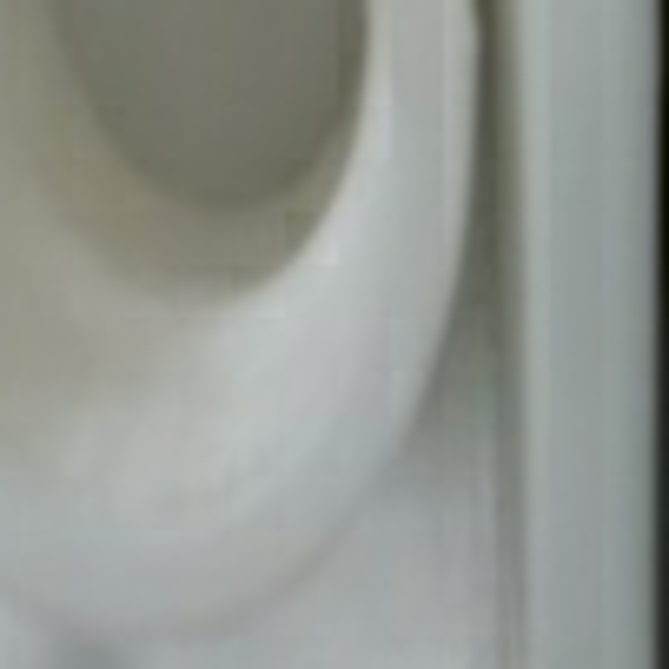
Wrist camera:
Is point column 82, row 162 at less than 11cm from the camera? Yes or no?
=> yes
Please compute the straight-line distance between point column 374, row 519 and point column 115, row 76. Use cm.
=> 2.7cm
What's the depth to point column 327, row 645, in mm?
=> 88mm
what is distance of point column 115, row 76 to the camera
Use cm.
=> 7.9cm
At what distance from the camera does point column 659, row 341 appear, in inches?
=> 3.2in
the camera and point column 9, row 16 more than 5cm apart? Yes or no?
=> yes
